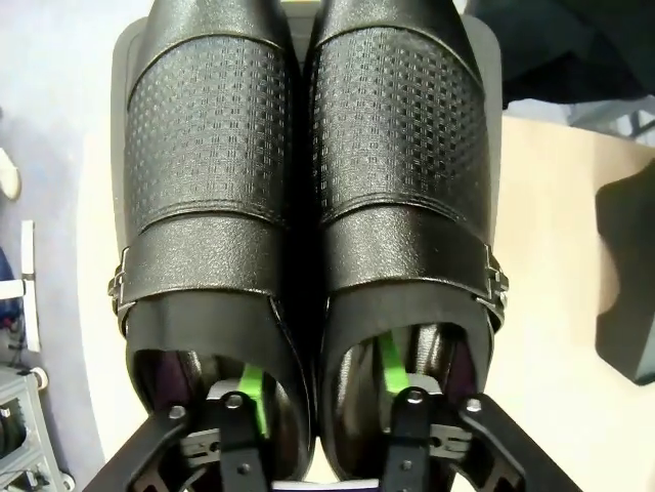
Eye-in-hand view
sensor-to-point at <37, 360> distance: 1109 millimetres
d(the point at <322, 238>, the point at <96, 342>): 259 millimetres
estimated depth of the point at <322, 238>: 116 millimetres
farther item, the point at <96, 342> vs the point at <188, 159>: the point at <96, 342>
